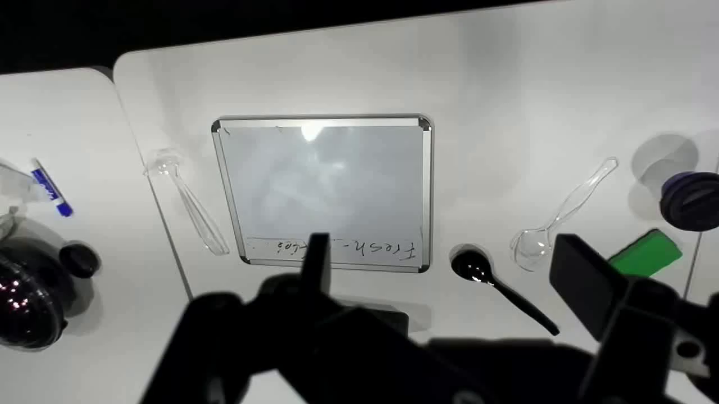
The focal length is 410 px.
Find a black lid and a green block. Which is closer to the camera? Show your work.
Black lid: at (690, 195), depth: about 50.0 cm
Green block: at (652, 251), depth: about 63.5 cm
Compare the depths: 50.0 < 63.5
Answer: black lid
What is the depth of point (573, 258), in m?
0.143
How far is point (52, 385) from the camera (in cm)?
108.9
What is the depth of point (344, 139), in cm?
64.9
